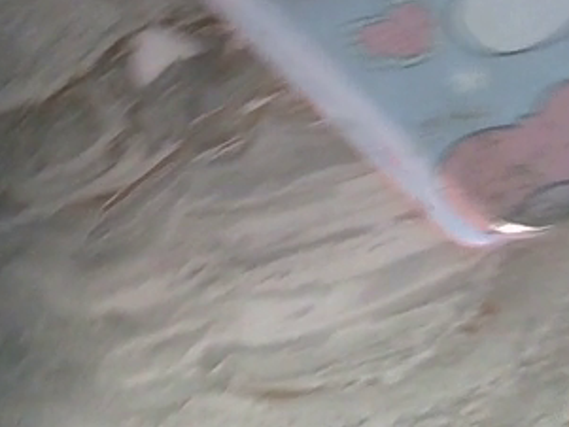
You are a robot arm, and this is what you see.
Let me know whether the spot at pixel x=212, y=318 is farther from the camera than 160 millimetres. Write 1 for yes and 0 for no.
1
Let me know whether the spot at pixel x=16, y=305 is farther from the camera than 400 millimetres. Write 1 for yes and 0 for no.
0
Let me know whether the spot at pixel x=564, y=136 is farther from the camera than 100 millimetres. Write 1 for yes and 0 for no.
1
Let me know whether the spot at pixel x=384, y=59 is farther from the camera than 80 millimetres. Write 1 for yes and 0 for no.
1
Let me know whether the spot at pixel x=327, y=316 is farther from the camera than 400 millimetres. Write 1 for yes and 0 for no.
0
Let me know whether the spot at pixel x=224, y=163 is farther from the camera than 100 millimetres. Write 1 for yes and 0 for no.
1
